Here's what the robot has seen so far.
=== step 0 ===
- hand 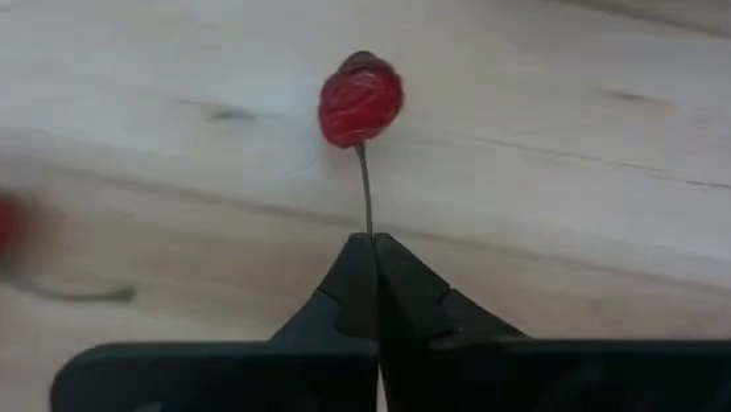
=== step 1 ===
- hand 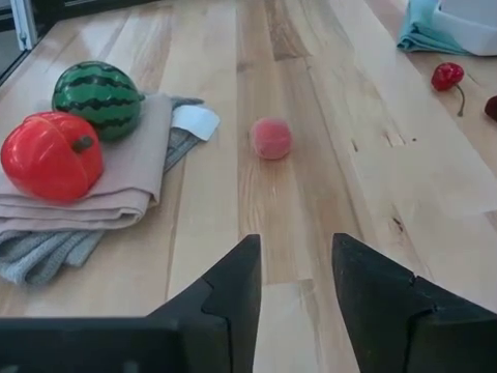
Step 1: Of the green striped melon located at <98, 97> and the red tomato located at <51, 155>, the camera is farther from the green striped melon.
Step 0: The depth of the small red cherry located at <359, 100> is 10cm.
